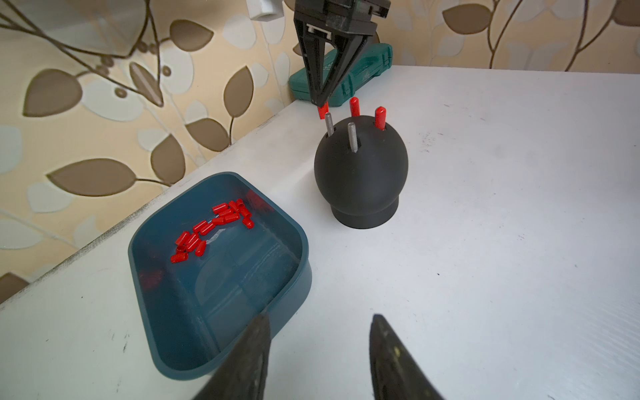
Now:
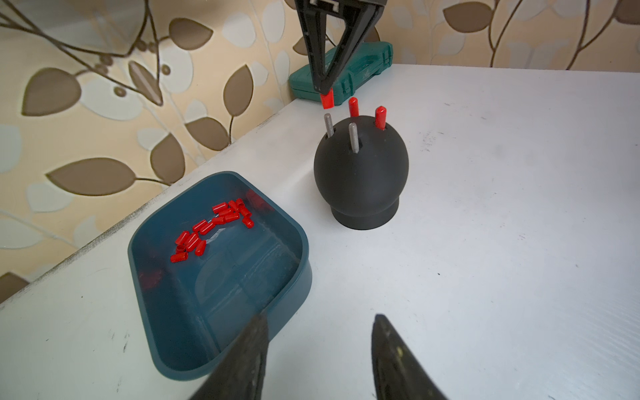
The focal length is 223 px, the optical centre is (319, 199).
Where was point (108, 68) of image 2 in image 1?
[109, 69]
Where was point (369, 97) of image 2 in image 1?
[369, 98]
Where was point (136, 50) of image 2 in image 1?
[137, 51]
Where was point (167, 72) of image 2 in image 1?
[168, 73]
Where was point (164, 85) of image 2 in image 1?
[165, 86]
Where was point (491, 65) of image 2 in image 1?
[490, 66]
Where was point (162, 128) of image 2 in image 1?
[162, 129]
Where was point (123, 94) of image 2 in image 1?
[124, 95]
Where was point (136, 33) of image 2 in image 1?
[137, 34]
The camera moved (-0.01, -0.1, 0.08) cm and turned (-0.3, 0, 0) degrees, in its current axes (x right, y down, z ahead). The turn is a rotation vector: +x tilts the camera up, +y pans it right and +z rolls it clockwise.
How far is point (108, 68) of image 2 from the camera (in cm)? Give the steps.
Same point in image 1: (109, 69)
Lens distortion: small, but non-square pixels can throw off triangulation
Depth by eye ≈ 38.2 cm
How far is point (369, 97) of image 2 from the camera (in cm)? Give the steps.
Same point in image 1: (369, 98)
Lens distortion: small, but non-square pixels can throw off triangulation
Depth by eye ≈ 53.8 cm
